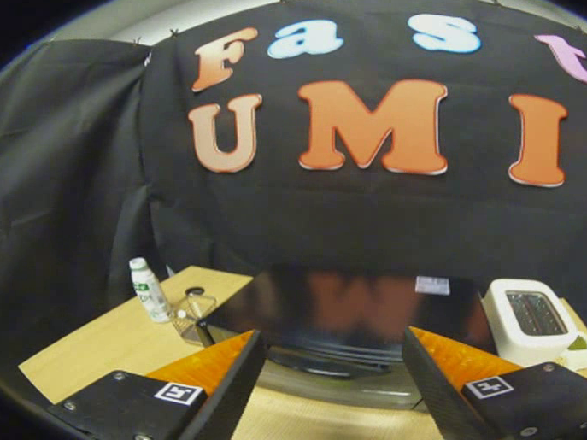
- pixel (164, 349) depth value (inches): 21.8
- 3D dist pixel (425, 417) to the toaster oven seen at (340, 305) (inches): 10.1
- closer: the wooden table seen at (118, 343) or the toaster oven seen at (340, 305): toaster oven
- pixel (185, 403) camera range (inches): 2.6
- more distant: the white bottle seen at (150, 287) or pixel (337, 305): white bottle seen at (150, 287)
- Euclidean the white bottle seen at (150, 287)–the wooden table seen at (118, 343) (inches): 8.1
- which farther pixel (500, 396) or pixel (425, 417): pixel (425, 417)
